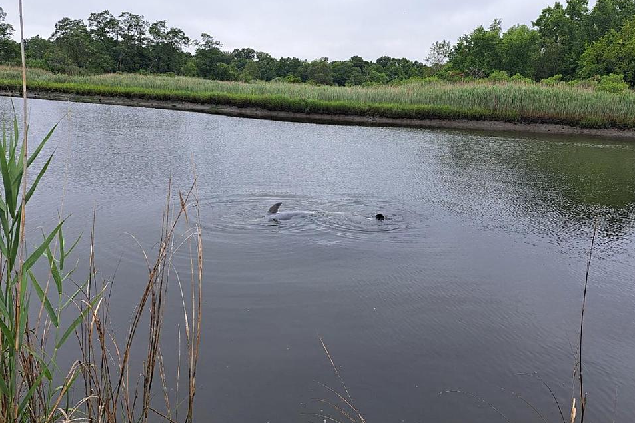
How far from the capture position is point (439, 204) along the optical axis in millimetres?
6621

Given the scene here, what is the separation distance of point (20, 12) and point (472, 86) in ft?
65.8

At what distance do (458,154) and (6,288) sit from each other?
10.5 metres

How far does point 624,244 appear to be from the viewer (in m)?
5.37

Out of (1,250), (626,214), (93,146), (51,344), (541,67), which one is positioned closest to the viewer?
(1,250)

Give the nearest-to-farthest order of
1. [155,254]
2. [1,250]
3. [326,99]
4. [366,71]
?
1. [1,250]
2. [155,254]
3. [326,99]
4. [366,71]

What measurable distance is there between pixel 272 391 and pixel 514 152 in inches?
420

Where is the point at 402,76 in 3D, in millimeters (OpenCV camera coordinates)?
(7638, -12118, 44150)

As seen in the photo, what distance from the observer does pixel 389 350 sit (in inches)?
122

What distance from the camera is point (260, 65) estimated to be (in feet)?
193

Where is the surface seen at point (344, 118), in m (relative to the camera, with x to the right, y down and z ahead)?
(0.98, -3.43, 18.13)

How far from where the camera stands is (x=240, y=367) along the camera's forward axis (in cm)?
279

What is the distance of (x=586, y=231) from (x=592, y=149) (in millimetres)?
8642

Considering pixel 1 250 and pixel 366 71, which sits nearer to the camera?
pixel 1 250

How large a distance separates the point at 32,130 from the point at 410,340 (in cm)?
989

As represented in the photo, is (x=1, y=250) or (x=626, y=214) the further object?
(x=626, y=214)

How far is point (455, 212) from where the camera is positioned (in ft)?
20.6

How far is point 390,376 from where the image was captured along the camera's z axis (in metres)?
2.82

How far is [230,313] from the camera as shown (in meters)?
3.39

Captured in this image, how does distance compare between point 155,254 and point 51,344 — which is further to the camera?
point 155,254

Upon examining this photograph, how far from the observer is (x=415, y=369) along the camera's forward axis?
9.52ft

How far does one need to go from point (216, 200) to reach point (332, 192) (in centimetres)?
166

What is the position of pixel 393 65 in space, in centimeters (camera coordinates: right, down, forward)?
(829, -1594, 5382)
